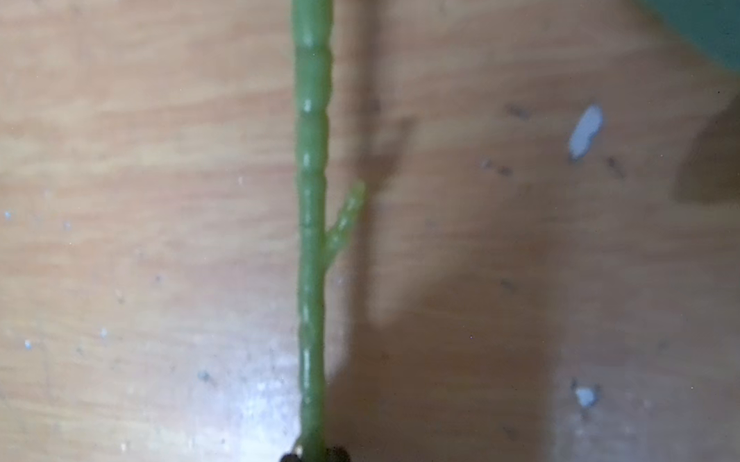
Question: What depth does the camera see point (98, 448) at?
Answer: 112 millimetres.

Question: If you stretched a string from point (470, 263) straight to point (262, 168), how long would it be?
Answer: 43 millimetres.

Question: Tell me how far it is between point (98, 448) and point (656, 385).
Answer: 123 millimetres.

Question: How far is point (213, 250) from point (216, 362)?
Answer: 24 millimetres.

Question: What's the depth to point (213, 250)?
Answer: 96 millimetres.

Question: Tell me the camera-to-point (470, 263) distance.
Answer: 90 millimetres.

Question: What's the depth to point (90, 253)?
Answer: 100 millimetres.

